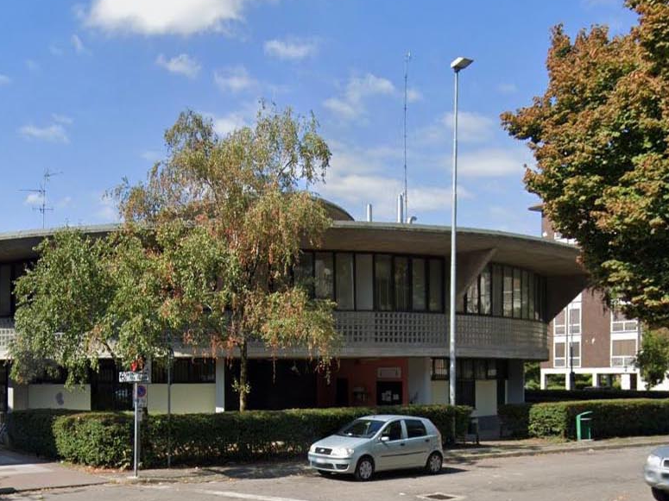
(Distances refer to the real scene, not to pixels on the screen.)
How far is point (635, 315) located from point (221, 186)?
42.1ft

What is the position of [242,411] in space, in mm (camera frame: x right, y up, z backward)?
(-2445, -4324, -21685)

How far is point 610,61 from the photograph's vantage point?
12.7 meters

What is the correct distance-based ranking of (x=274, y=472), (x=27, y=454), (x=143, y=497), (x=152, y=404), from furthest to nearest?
1. (x=152, y=404)
2. (x=27, y=454)
3. (x=274, y=472)
4. (x=143, y=497)

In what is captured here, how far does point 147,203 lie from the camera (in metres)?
22.4

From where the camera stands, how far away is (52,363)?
86.5ft

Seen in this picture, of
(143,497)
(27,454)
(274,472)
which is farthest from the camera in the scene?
(27,454)

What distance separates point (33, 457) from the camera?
22.7m

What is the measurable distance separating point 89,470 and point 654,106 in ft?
49.4

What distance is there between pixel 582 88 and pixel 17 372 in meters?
16.1

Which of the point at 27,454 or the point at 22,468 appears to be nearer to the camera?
the point at 22,468

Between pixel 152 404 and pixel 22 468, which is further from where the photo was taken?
pixel 152 404

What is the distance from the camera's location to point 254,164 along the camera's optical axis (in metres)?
22.4

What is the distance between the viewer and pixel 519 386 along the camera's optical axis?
35947 millimetres

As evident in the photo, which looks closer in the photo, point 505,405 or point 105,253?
point 105,253

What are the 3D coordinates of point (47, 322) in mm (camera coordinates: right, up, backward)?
(-6828, -1736, -19668)

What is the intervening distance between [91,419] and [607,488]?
12.3 metres

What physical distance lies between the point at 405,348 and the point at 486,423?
650 centimetres

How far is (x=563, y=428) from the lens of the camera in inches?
1134

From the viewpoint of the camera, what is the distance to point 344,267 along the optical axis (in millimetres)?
29669

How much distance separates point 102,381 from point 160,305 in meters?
11.6

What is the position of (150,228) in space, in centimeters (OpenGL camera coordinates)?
(-484, 53, -2188)

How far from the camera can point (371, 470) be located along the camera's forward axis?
60.2 ft
